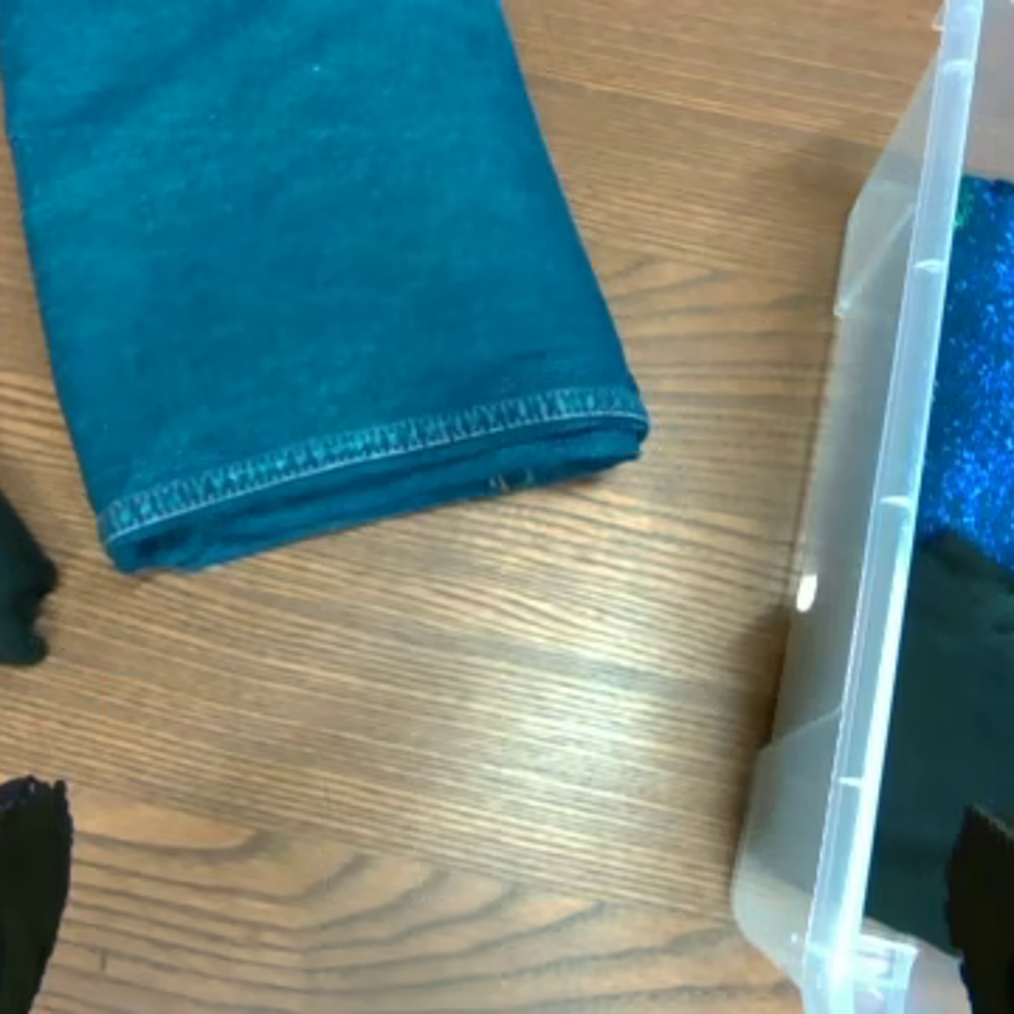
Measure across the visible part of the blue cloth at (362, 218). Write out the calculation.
Physical size ~ 21.3 cm
Opposite edges: (39, 298), (553, 172)
Size in pixels = sqrt((553 - 39)**2 + (298 - 172)**2) = 529 px
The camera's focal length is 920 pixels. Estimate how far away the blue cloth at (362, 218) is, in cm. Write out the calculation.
Depth = focal length * physical size / size in pixels = 920 * 21.3 / 529 = 37.0 cm
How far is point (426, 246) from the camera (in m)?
0.36
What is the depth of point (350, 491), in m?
0.35
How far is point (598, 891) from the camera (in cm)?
35.1
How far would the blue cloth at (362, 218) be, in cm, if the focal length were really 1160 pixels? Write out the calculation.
Depth = focal length * physical size / size in pixels = 1160 * 21.3 / 529 = 46.7 cm
